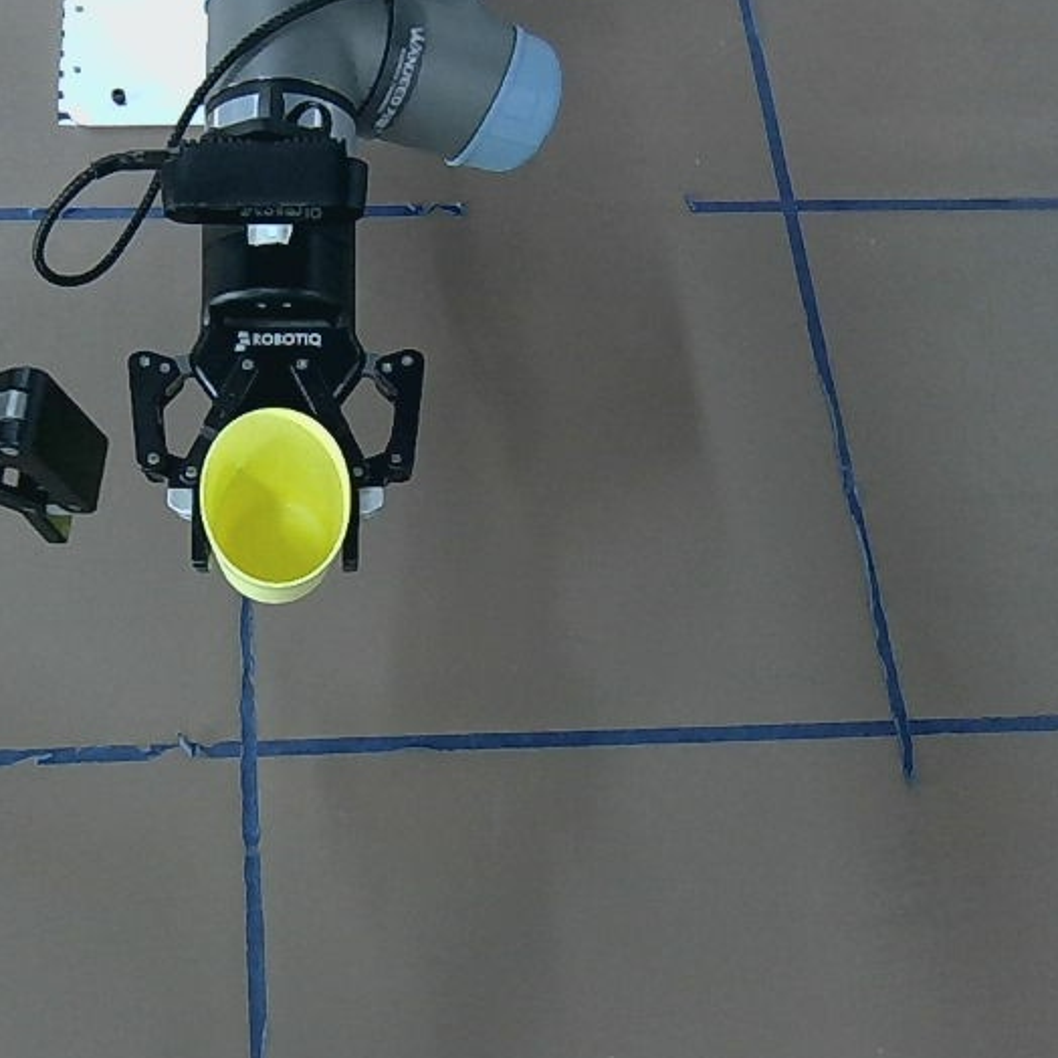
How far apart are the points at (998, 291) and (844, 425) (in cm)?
17.3
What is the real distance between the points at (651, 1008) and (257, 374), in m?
0.417
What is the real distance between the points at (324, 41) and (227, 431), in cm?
19.6
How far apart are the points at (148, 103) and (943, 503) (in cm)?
62.2
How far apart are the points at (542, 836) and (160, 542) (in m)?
0.299
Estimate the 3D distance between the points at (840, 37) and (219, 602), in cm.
67.6
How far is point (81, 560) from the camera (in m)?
0.878
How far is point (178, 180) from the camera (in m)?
0.594
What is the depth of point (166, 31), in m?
1.044
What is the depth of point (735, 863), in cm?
81.7
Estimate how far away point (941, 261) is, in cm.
100.6
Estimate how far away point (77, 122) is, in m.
1.021
